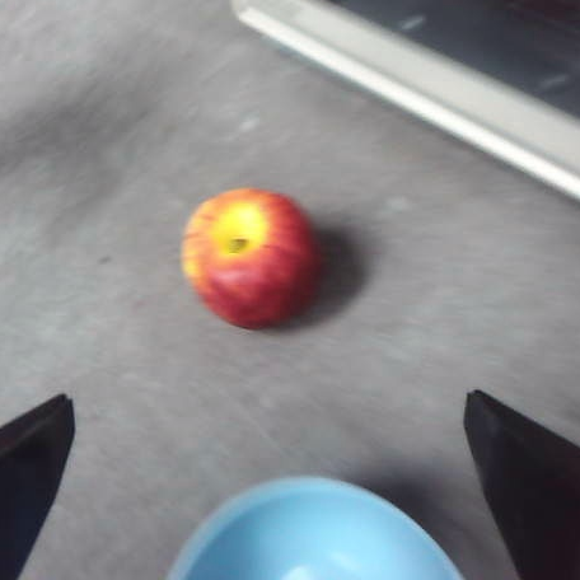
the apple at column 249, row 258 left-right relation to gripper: left
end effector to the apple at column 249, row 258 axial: 0.158 m
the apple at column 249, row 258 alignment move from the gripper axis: left by 0.010 m and down by 0.022 m
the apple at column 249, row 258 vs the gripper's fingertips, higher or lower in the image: higher
